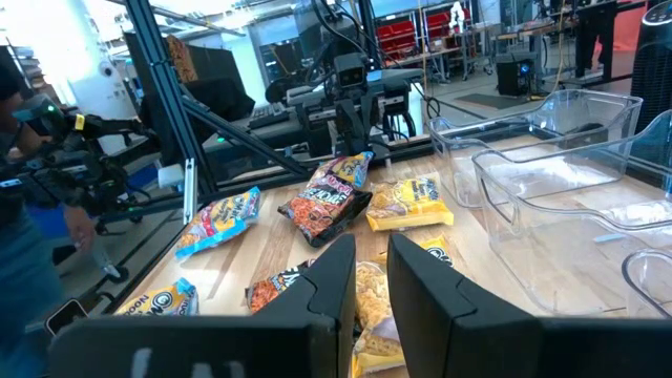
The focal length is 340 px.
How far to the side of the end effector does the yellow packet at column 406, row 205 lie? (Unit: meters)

0.073 m to the right

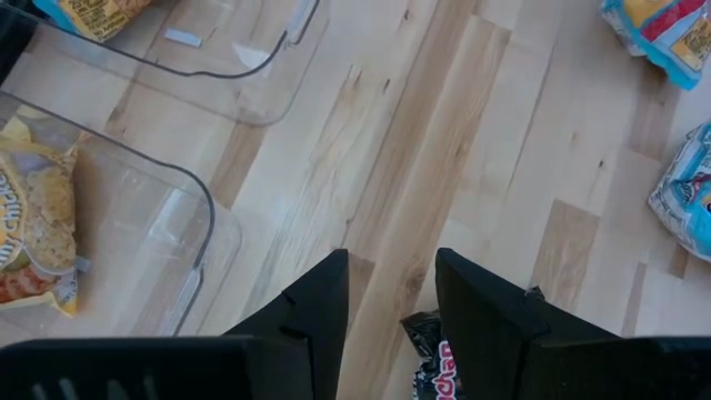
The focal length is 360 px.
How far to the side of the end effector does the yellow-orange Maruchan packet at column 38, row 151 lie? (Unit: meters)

0.251 m to the left

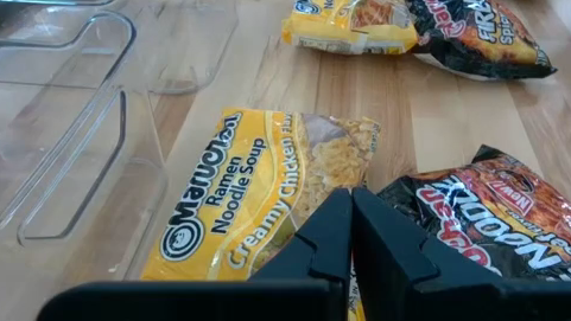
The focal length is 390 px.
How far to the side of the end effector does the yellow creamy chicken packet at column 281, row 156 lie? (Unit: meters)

0.029 m to the left

